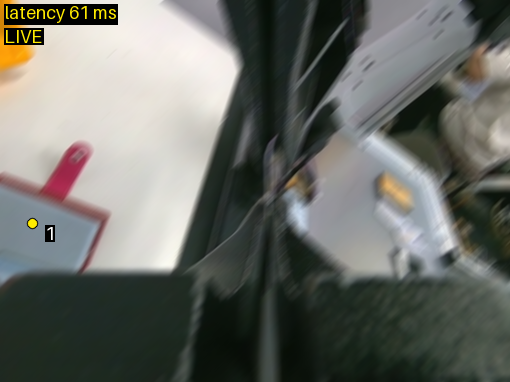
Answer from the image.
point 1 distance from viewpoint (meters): 0.304
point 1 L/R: left
